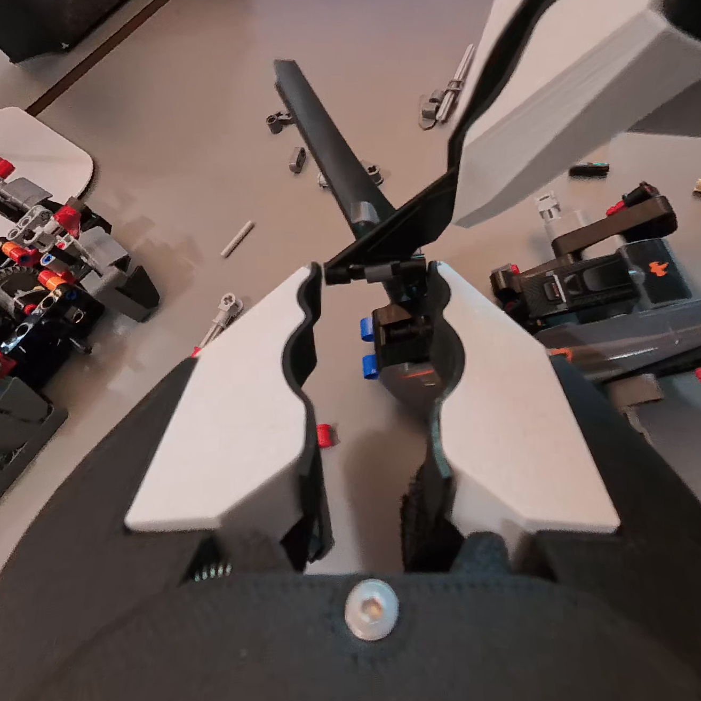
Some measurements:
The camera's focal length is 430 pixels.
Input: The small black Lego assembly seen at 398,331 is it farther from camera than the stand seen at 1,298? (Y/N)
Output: N
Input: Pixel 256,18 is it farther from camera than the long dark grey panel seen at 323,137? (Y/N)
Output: Y
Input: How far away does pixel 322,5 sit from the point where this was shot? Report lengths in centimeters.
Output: ~28.4 centimeters
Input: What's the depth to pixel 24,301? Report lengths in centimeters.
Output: ~21.8 centimeters
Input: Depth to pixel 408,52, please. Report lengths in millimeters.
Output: ~241 millimeters
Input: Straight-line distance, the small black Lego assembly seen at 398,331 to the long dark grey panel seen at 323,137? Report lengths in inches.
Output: ~2.6 inches
